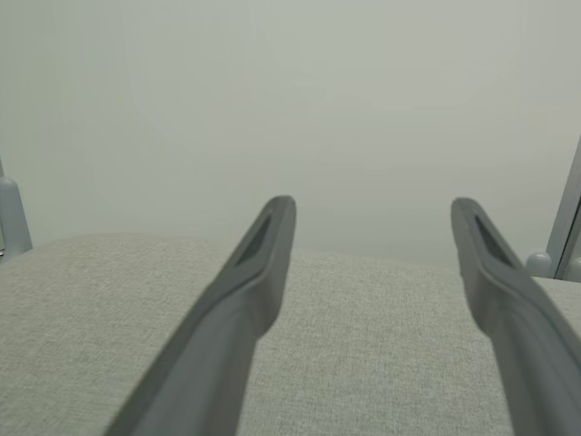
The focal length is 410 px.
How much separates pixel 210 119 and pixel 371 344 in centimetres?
52.5

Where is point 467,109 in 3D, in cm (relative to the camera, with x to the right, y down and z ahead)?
(26.6, -16.4, 57.7)

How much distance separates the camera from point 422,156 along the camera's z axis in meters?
0.632

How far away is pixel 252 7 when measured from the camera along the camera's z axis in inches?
24.08

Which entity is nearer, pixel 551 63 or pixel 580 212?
pixel 551 63

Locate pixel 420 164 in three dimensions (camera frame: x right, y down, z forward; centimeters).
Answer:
(20.9, -8.5, 63.9)

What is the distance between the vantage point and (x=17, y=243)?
3.236 ft

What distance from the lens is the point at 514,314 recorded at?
0.221ft

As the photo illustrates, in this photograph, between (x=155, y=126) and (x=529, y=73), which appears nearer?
(x=529, y=73)

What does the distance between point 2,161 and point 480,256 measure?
0.997m

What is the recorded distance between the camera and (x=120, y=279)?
0.390m

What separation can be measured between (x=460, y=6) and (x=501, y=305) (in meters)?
0.579

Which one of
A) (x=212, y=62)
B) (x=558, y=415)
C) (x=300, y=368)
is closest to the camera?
(x=558, y=415)

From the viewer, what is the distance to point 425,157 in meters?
0.632

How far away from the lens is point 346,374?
0.890 ft

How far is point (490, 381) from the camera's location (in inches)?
10.05

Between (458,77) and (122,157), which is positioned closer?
(458,77)

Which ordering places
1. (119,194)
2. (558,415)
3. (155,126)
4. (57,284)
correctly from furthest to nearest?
(119,194), (155,126), (57,284), (558,415)

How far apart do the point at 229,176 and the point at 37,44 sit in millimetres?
375

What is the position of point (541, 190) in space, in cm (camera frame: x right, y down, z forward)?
(40.0, -4.1, 59.7)

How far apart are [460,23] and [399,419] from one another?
1.697ft

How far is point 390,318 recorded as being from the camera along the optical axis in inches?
12.67

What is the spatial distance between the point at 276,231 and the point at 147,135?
0.730 m
